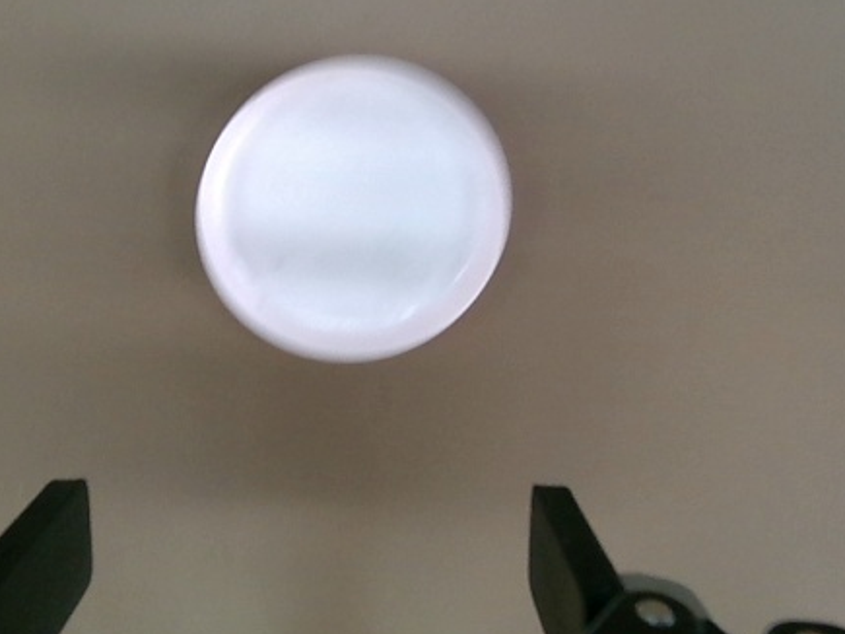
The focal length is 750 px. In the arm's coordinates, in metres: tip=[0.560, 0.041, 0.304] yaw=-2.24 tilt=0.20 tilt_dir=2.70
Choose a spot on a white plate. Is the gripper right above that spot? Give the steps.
White plate: pixel (354, 197)
Spot straight below the gripper: (319, 171)
Error right in the picture: about 0.021 m
Error up in the picture: about -0.017 m
Picture right, in the arm's axes = (cos(yaw), sin(yaw)) = (cos(-2.24), sin(-2.24)) = (-0.620, -0.784)
Picture up, in the arm's axes = (-sin(yaw), cos(yaw)) = (0.784, -0.620)
Move = error right * picture right + error up * picture up = 0.021 * (-0.620, -0.784) + (-0.017) * (0.784, -0.620) = (-0.026, -0.006) m
New position = tip + move = (0.560, 0.041) + (-0.026, -0.006) = (0.534, 0.035) m
Distance to move = sqrt((-0.026)^2 + (-0.006)^2) = 0.027 m
Lined up (within 0.02 m)? 0.027 >= 0.02, so no
